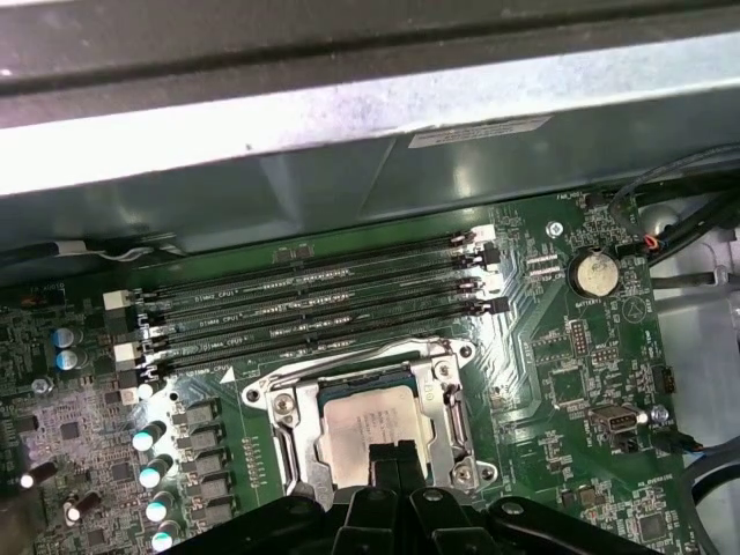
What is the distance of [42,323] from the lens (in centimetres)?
18.6

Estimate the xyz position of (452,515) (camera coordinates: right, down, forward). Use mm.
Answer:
(19, 51, 100)

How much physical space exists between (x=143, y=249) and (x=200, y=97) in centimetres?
13.8

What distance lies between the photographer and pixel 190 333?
19.0 centimetres

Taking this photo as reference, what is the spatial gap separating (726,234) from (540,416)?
14.2 centimetres

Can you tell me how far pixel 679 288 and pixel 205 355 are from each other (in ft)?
0.771

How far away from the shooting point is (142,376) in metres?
0.176

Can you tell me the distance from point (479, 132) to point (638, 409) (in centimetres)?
17.0

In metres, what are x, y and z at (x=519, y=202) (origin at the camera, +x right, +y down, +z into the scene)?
(0.068, -0.036, 0.206)

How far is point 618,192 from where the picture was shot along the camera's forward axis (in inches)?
7.81

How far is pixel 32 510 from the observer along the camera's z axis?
0.589 ft

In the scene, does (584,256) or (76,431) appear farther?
(584,256)

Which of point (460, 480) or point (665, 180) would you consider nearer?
point (460, 480)

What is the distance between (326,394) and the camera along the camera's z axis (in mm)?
193

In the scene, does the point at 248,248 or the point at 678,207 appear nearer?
the point at 248,248

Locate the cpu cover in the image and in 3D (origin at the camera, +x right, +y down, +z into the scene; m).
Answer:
[290,435], at (-0.032, 0.064, 0.192)

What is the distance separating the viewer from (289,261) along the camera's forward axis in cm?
19.5

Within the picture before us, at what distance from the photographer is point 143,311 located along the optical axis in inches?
7.11
